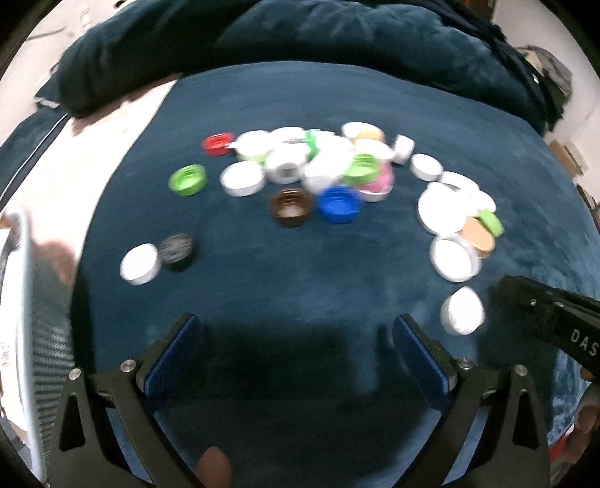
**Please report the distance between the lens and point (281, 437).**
101 millimeters

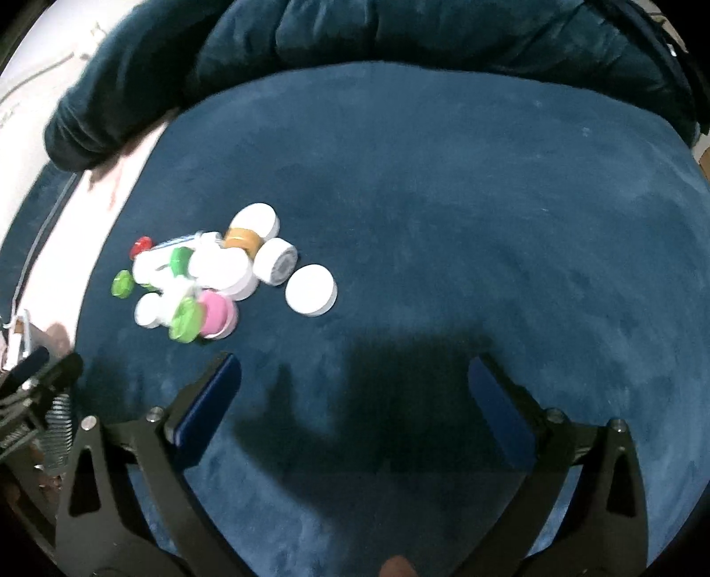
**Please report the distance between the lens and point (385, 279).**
153 millimeters

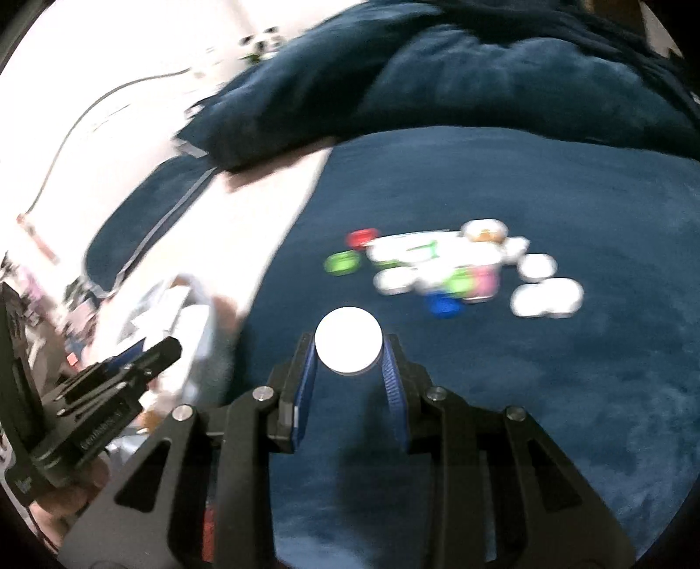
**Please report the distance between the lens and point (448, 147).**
396 millimeters

